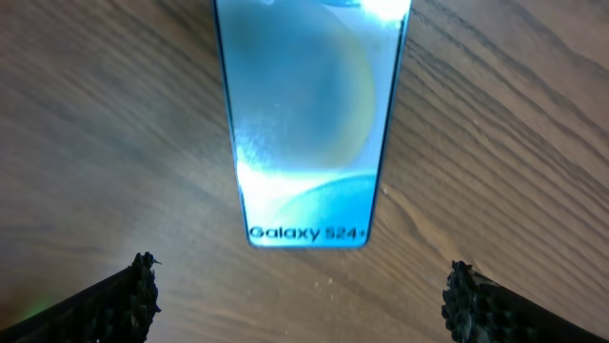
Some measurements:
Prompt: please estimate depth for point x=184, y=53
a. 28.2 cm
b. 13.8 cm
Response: b

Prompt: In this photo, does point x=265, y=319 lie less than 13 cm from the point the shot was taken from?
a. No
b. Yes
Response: a

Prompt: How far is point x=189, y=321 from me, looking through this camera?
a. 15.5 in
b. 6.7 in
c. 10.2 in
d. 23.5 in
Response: c

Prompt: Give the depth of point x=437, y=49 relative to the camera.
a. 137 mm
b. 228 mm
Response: a

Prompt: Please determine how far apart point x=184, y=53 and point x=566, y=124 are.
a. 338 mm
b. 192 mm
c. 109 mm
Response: b

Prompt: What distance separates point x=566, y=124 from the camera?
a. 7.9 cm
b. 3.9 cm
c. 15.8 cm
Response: c

